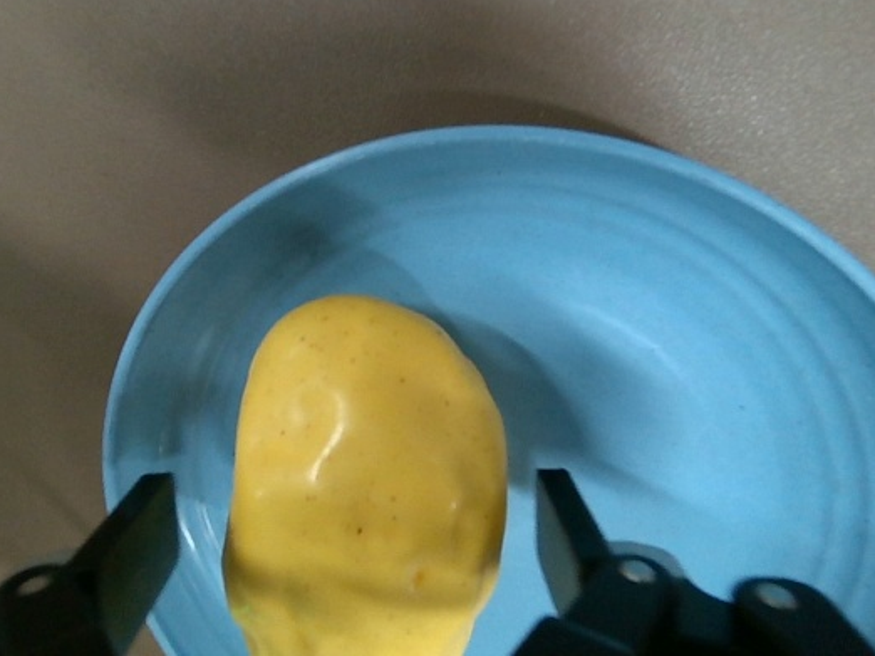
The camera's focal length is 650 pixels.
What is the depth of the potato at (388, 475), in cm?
12.6
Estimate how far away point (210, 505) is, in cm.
17.4
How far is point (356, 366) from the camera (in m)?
0.119
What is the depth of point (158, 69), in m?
0.156
